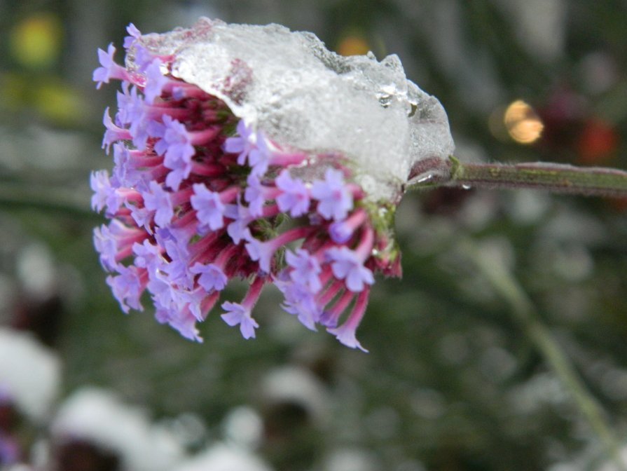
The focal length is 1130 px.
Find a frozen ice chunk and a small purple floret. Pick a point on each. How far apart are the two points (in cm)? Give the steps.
Frozen ice chunk: at (312, 97), depth: about 11.3 cm
Small purple floret: at (332, 195), depth: about 10.5 cm
Offset in the image plane: about 1.0 cm
Depth offset = 11.3 - 10.5 = 0.8 cm
Total distance = sqrt(offset in the image plane^2 + depth offset^2) = sqrt(1.0^2 + 0.8^2) = 1.3 cm
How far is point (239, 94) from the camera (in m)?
0.111
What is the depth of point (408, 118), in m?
0.117
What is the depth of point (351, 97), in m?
0.114
